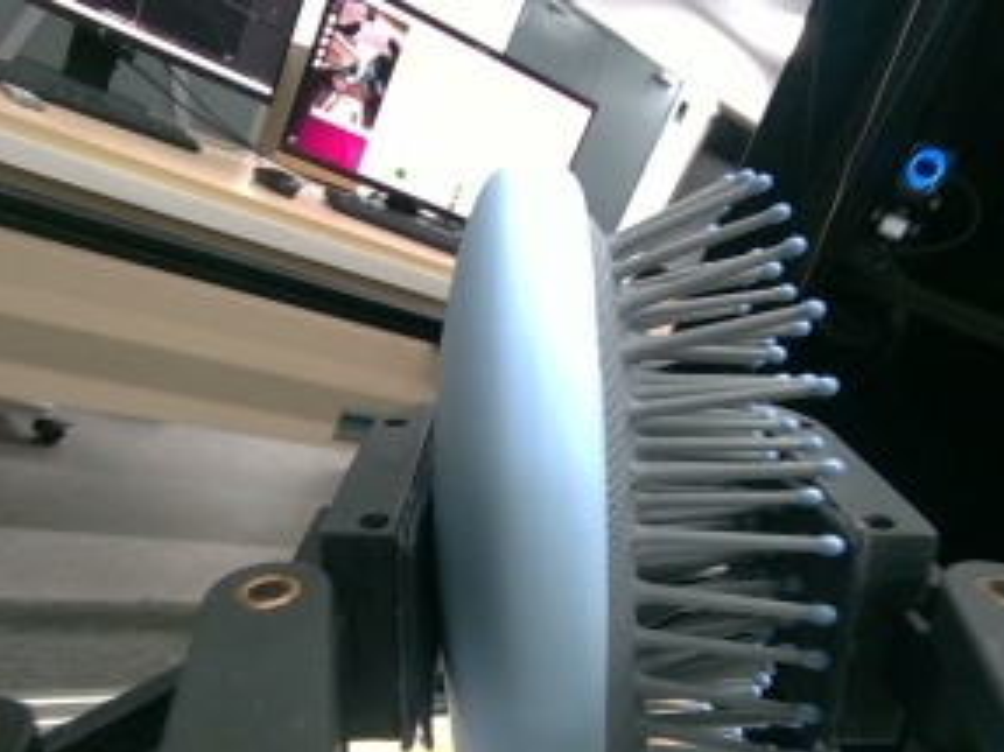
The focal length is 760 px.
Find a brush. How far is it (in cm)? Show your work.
Location: (631, 466)
Edges: (435, 503), (816, 503)
Apparent size = 816 - 435 = 381 px
True size: about 4.3 cm
Distance from the camera = focal length * true size / apparent size = 760 * 4.3 / 381 = 8.6 cm
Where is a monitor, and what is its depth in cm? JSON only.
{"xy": [425, 113], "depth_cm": 158.0}
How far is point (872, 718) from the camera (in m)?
0.082
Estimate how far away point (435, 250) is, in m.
1.533
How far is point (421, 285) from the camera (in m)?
1.351
